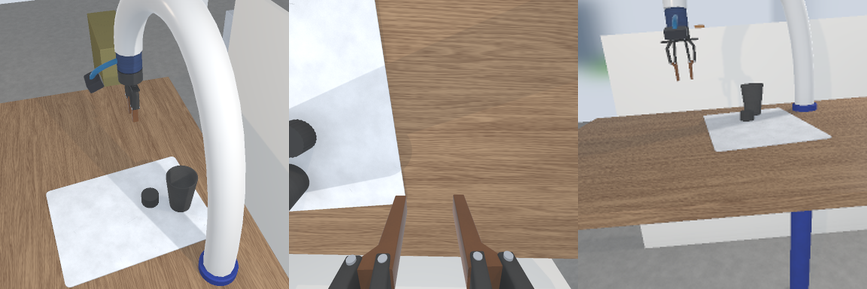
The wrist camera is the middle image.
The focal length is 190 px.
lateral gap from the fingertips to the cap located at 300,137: Left: 17.2 centimeters.
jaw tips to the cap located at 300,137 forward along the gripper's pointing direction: 12.2 centimeters.
